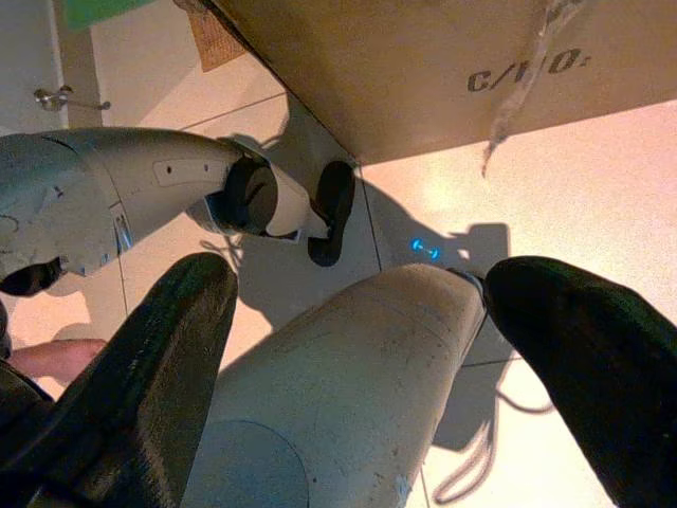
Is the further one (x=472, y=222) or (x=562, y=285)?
(x=472, y=222)

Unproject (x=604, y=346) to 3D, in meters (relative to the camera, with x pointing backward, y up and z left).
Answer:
(-0.068, -0.015, -0.044)

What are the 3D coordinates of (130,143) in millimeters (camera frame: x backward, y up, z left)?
(-297, 76, 143)

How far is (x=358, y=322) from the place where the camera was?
0.544 ft

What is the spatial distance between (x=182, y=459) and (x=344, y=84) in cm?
41.1

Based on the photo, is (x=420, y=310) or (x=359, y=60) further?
(x=359, y=60)

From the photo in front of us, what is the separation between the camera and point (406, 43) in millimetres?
375

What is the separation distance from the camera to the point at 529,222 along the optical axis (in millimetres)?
657

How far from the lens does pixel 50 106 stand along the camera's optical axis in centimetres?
83.4

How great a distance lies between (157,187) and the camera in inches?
12.37

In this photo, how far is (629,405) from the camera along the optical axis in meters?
0.065

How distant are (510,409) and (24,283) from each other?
25.44 inches

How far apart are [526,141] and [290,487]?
0.676 meters

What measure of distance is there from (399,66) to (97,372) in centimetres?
41.3

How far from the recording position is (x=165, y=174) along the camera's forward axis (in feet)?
1.056

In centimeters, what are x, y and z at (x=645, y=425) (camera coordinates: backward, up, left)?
(-6.2, -2.6, -4.6)

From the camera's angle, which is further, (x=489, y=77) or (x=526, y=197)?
(x=526, y=197)

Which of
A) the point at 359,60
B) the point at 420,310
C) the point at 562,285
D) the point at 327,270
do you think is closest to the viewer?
the point at 562,285

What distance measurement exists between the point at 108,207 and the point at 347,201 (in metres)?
0.481

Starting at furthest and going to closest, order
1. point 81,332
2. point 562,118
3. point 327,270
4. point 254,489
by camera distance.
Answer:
1. point 81,332
2. point 327,270
3. point 562,118
4. point 254,489

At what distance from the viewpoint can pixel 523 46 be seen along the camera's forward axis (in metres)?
0.399

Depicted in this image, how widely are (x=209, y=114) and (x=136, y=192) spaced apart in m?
0.595

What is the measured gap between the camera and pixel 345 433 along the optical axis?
123mm
